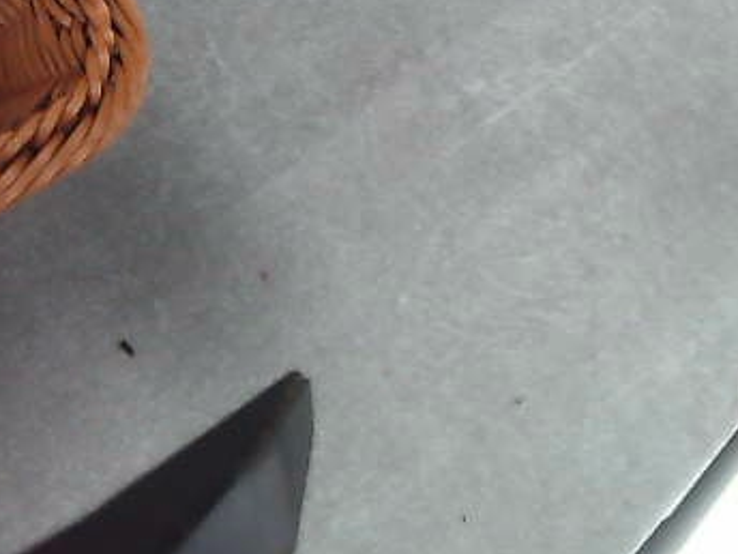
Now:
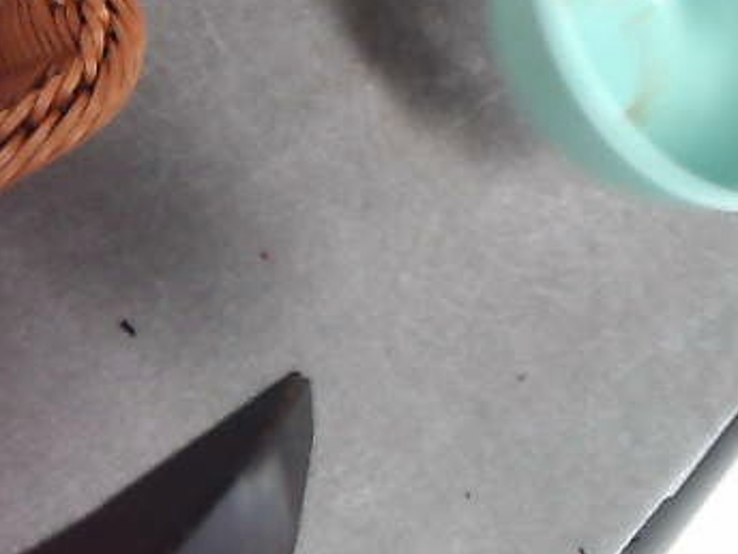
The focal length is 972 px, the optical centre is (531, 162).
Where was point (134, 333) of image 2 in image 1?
[133, 354]
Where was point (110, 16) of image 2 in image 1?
[115, 37]
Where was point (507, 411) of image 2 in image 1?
[504, 433]
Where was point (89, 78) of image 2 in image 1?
[93, 99]
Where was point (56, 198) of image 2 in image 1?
[58, 217]
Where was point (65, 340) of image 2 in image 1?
[64, 359]
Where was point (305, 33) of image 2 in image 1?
[307, 54]
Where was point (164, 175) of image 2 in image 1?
[165, 194]
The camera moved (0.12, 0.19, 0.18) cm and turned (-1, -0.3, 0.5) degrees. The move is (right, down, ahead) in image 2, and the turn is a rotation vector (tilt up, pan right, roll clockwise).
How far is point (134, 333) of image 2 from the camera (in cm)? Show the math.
Same point in image 1: (133, 354)
Lens distortion: small
With the camera's turn undone = (133, 354) rotated by (1, 0.3, -0.5) degrees = (142, 339)
Disparity in x = 142 - 134 = 8 px, too small to triangulate
Depth ~ 27.8 cm
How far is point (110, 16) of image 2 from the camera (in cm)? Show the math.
Same point in image 1: (115, 37)
Lens distortion: small
With the camera's turn undone = (115, 37) rotated by (1, 0.3, -0.5) degrees = (119, 24)
Disparity in x = 119 - 110 = 9 px, too small to triangulate
Depth ~ 23.9 cm
